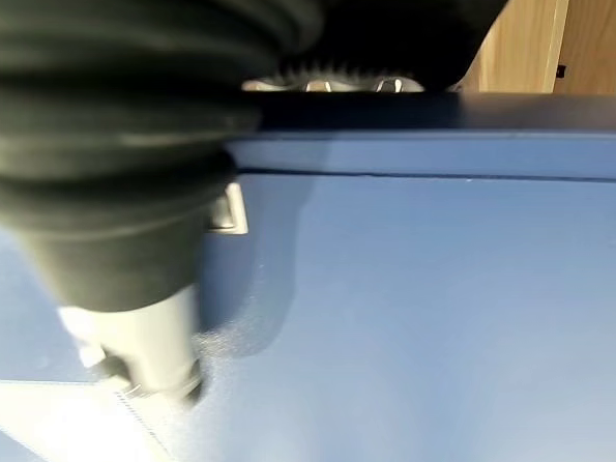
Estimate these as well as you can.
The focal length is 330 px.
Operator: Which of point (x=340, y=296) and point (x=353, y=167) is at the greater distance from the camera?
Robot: Point (x=340, y=296)
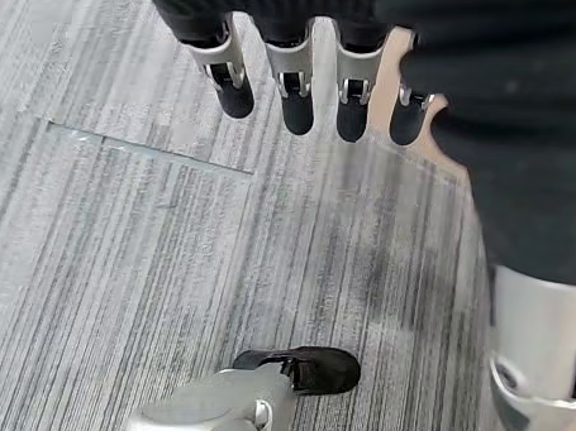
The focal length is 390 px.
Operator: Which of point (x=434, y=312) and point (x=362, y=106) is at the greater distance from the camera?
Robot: Point (x=434, y=312)
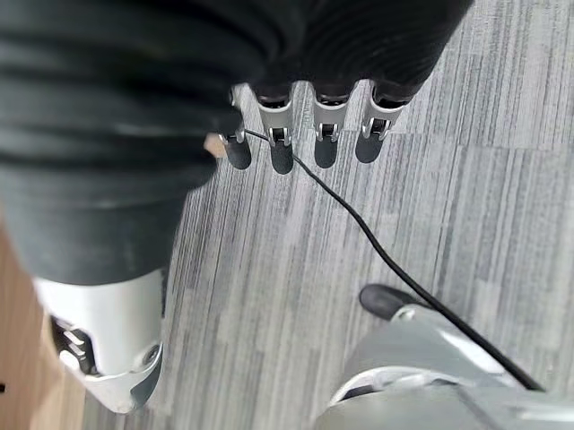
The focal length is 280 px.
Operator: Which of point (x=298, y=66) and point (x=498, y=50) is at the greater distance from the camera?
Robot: Point (x=498, y=50)
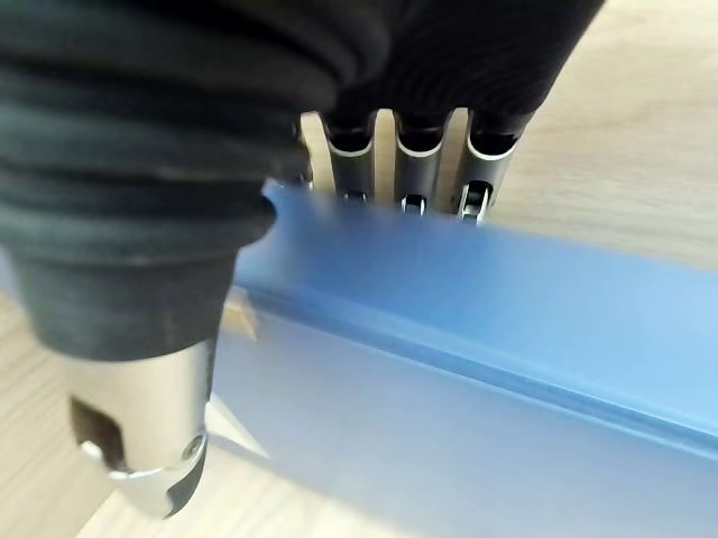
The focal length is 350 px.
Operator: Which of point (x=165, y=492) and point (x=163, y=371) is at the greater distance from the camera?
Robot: Point (x=165, y=492)
